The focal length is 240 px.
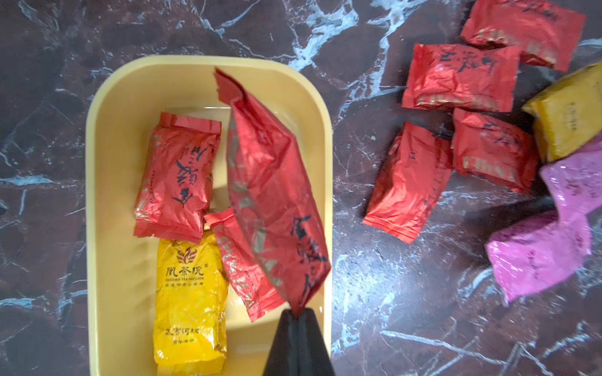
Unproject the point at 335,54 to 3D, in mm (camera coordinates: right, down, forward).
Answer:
(33, -122, 236)

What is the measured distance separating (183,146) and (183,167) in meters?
0.017

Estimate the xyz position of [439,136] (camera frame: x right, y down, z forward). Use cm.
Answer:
(14.2, -5.0, 25.3)

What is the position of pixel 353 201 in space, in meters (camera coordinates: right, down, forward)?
(0.052, 0.013, 0.246)

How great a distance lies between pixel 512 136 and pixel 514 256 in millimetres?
104

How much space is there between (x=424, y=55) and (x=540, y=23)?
11.4 centimetres

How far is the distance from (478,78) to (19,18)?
40.8cm

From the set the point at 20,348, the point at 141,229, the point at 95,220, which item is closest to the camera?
the point at 95,220

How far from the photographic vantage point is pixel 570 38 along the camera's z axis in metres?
0.233

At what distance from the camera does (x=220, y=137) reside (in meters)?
0.213

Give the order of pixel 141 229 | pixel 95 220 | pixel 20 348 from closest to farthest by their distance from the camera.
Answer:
pixel 95 220, pixel 141 229, pixel 20 348

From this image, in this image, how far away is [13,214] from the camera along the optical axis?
21.2 cm

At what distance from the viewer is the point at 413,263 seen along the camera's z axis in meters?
0.256

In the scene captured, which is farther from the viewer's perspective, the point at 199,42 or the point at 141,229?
the point at 199,42

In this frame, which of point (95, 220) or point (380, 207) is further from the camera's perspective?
point (380, 207)

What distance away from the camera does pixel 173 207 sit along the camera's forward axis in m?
0.196

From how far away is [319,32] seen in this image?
0.233m

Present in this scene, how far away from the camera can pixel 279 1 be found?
0.227m

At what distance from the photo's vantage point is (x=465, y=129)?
233mm

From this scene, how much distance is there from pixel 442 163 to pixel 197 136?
22.3 cm

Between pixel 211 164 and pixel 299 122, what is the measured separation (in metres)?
0.083

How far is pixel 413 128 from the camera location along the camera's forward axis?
0.236 meters
